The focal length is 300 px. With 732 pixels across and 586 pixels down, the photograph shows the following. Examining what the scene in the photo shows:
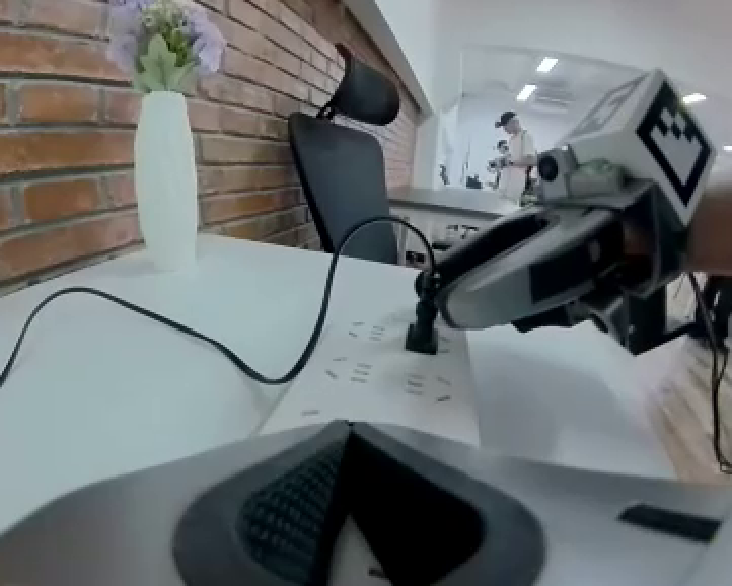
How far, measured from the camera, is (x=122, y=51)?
21.4 cm

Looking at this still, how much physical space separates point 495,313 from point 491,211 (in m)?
1.26

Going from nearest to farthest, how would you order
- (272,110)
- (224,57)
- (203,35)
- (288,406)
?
(288,406) < (203,35) < (224,57) < (272,110)

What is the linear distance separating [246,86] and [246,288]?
1.674 ft

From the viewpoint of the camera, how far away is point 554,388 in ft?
0.66

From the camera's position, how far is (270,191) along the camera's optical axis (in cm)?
72.3

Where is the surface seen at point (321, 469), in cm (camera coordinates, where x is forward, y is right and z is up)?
(8.8, -1.3, -5.5)

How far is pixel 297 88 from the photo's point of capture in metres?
0.72

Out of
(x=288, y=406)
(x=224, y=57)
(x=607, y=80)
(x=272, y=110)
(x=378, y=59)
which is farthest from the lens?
(x=607, y=80)

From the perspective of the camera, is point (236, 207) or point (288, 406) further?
point (236, 207)

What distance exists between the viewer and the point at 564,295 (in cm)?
14.6

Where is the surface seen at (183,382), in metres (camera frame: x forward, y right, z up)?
(0.176, -0.116, -0.059)

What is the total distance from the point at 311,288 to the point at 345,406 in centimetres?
20.4

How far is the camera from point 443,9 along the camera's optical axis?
2.10m

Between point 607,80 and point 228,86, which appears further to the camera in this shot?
point 607,80

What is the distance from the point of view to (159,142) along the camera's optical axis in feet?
0.90

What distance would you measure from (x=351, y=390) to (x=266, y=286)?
21.2 centimetres

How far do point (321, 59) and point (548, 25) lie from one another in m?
2.67

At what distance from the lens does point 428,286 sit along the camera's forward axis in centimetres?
17.9

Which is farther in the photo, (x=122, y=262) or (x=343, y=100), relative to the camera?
(x=343, y=100)

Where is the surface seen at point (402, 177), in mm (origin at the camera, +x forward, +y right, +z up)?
(2337, 298, 922)

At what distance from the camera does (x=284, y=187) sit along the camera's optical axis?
78.3 cm

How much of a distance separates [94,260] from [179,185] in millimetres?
186
